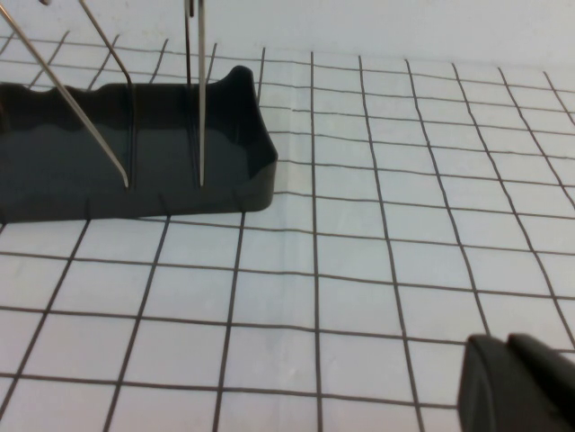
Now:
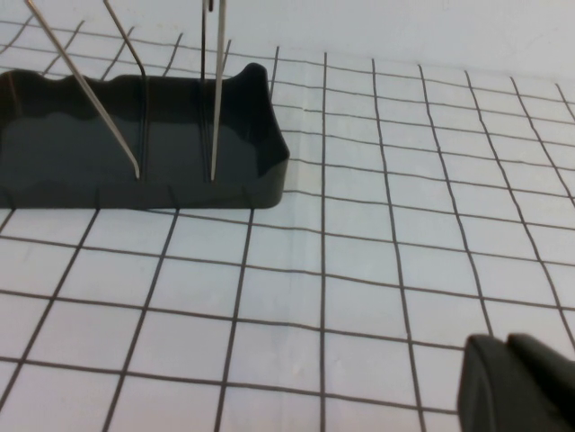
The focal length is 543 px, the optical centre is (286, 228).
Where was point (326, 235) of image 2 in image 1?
[318, 235]
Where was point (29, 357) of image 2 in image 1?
[24, 372]
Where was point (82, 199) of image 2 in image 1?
[72, 210]
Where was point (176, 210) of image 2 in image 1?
[167, 217]
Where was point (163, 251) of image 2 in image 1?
[156, 259]
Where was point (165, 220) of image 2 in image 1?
[156, 228]
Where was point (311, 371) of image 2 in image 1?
[307, 372]
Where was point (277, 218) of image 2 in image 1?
[268, 220]
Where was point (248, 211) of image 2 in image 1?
[239, 214]
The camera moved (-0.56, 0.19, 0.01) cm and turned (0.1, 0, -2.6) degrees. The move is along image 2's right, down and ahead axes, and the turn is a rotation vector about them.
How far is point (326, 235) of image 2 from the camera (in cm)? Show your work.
Match in image 1: (318, 235)
Lens distortion: small
With the camera's turn undone = (318, 235) rotated by (-0.1, 0, 2.6) degrees = (318, 237)
Disparity in x = 318 - 326 = -8 px, too small to triangulate
Depth by eye ~ 36.0 cm
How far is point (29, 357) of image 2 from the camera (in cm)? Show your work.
Match in image 1: (24, 372)
Lens distortion: small
With the camera's turn undone = (24, 372) rotated by (-0.1, 0, 2.6) degrees = (18, 361)
Disparity in x = 18 - 29 = -11 px
Pixels from centre = 18 - 286 = -268 px
Depth = (focal length * move right - pixels from centre * move ahead) / disparity = (543 * (-0.56) - (-268) * 0.01) / (-11) = (-304.08 - (-2.68)) / (-11) = -301.4 / (-11) = 27.4 cm
